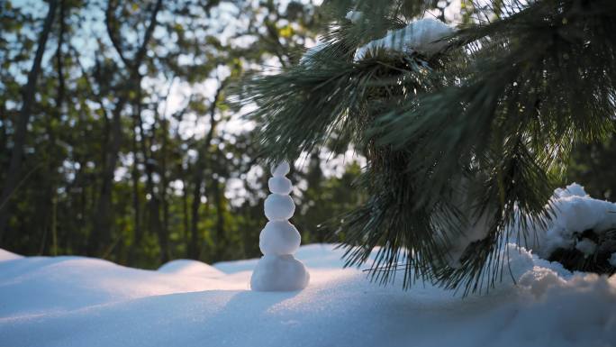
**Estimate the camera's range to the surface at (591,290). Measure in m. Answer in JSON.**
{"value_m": 1.3}

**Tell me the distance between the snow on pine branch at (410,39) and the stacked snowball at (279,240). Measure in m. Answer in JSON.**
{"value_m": 0.5}

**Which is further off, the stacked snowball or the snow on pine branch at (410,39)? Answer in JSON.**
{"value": "stacked snowball"}

